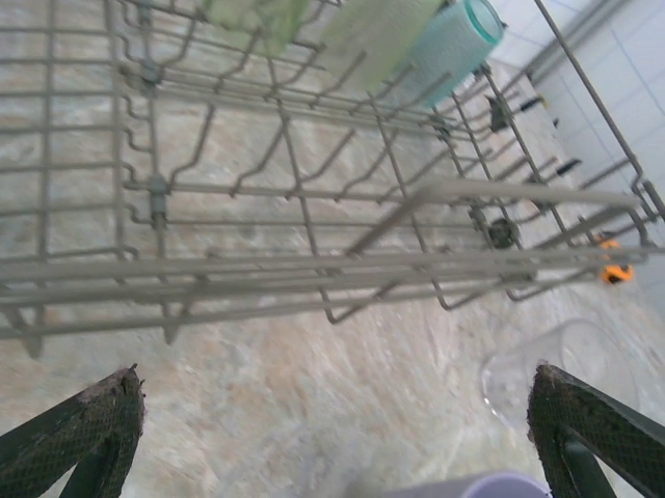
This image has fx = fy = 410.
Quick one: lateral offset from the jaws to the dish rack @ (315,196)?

1.7 centimetres left

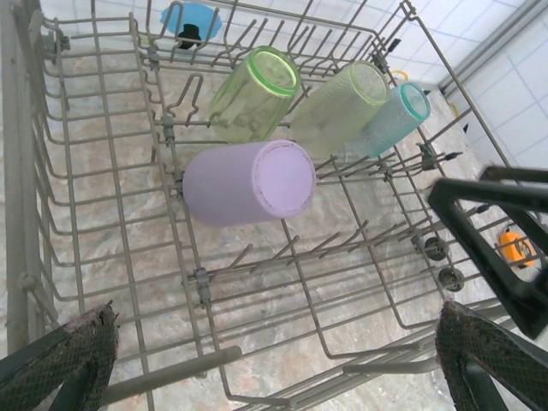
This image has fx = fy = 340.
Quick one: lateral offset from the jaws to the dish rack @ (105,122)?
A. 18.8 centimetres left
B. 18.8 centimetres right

A

